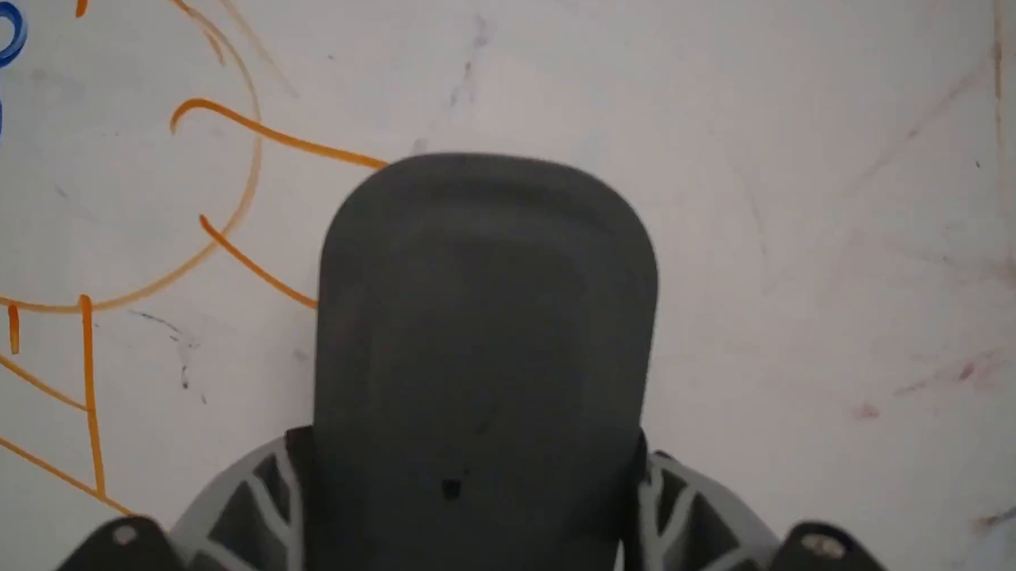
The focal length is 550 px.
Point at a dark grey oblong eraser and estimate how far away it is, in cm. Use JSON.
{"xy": [487, 286], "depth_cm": 9.1}
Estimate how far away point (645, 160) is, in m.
0.108
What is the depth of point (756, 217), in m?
0.109
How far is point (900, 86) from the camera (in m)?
0.101
